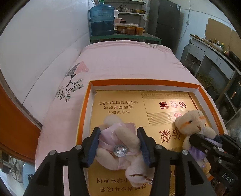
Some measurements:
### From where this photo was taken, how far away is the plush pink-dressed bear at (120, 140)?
9.8 centimetres

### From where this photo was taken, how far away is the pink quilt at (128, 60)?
31.4 centimetres

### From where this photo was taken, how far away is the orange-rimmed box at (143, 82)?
18.7 centimetres

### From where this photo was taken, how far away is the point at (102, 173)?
10.4 centimetres

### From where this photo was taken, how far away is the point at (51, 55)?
18.9 centimetres

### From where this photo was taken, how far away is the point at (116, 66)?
28.0 centimetres

